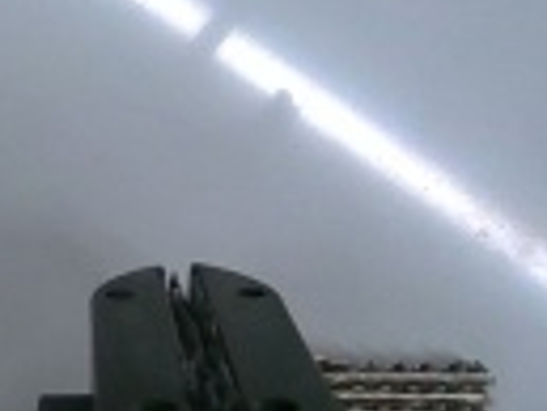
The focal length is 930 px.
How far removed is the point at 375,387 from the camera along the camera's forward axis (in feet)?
0.468

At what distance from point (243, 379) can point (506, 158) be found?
76 mm

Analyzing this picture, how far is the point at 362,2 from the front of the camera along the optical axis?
0.477 feet

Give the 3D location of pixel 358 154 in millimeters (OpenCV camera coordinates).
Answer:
(12, -7, 146)

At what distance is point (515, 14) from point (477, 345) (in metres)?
0.049

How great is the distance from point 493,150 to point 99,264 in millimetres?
62

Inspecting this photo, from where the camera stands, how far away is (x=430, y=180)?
14.6 cm

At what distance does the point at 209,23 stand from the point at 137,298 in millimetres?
55

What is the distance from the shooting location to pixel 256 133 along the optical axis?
0.474ft

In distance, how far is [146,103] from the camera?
0.143 m

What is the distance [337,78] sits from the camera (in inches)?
5.72

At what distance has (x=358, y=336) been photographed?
0.475ft

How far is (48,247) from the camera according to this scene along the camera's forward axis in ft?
0.462

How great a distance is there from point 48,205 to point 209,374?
59mm

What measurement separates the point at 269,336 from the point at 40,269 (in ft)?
0.193

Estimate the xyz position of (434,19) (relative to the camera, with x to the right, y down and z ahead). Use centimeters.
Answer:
(2.3, -2.7, 14.6)

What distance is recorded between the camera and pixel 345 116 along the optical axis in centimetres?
14.6

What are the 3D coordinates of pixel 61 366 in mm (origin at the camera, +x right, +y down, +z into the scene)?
(-33, 25, 140)
